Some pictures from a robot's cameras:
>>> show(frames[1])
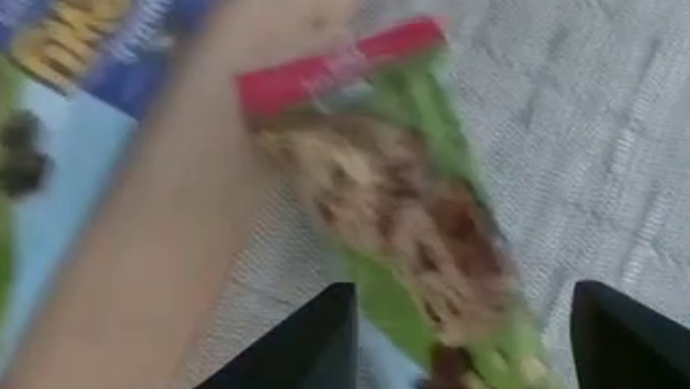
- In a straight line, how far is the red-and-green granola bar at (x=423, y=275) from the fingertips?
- 1.2 cm, roughly.
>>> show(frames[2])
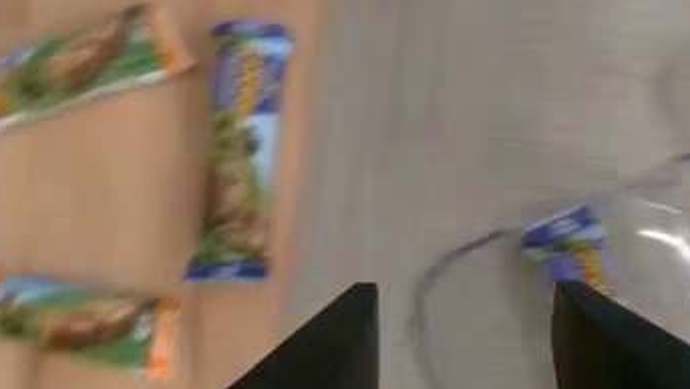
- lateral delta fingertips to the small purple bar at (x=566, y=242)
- Roughly 7.5 cm right.
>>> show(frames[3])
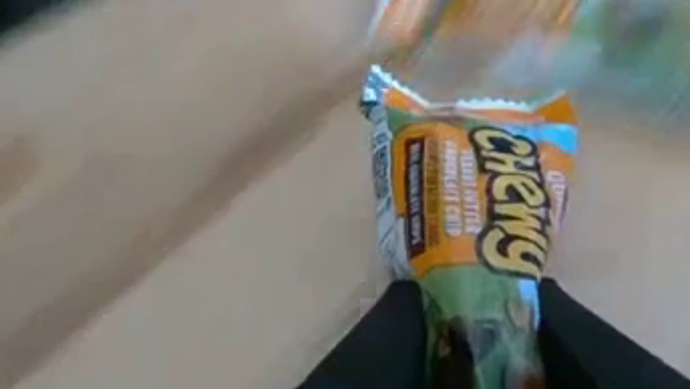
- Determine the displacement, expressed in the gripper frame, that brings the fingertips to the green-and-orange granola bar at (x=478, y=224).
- Move 0.1 cm right, 1.7 cm up and 0.5 cm back.
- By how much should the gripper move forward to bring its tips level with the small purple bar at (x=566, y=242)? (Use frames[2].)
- Approximately 22.0 cm.
